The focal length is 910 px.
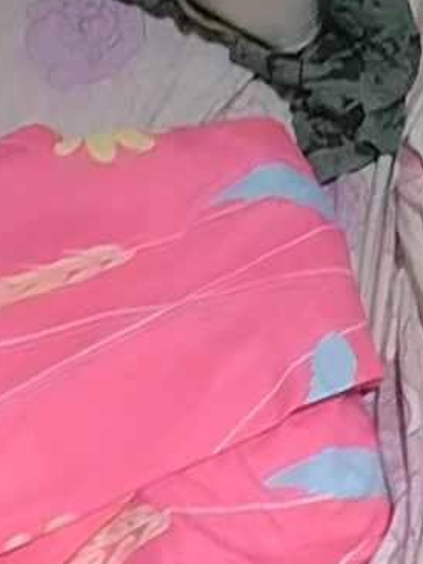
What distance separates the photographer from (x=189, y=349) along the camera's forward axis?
66.7 cm

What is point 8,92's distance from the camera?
904 millimetres

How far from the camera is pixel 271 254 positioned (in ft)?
2.340

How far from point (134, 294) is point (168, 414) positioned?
10.4 centimetres

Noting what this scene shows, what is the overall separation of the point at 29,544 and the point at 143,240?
0.813 feet

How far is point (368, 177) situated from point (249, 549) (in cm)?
38.0

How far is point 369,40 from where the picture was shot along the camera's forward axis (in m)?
0.876

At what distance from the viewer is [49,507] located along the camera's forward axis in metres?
0.607

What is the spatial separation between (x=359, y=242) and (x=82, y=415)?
296 mm

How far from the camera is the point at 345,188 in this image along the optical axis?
82.5 cm

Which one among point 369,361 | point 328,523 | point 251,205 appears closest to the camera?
point 328,523

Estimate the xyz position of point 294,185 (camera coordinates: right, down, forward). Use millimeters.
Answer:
(70, -82, 767)

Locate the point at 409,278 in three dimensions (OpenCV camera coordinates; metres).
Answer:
(0.163, -0.003, 0.737)

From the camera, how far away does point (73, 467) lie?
61.7 cm

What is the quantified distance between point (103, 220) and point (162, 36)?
0.972 ft

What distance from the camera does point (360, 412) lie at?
67.0 cm

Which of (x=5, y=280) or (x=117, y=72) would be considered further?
(x=117, y=72)

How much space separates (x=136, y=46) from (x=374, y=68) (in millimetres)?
246

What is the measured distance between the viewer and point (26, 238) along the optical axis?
0.722 metres

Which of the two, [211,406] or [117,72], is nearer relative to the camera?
[211,406]

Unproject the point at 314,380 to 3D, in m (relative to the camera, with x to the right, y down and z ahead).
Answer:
(0.073, 0.070, 0.645)

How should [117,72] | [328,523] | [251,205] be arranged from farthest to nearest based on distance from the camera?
[117,72], [251,205], [328,523]

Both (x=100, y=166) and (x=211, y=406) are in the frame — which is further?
(x=100, y=166)
